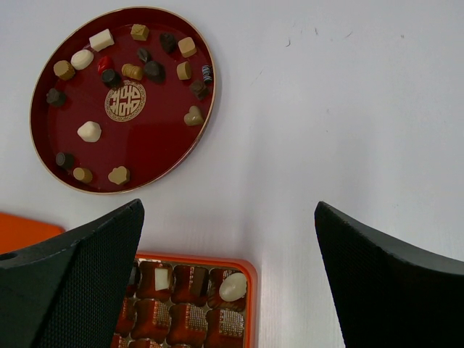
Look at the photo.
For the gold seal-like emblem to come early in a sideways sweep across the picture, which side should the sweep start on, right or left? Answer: left
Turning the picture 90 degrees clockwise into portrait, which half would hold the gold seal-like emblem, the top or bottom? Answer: top
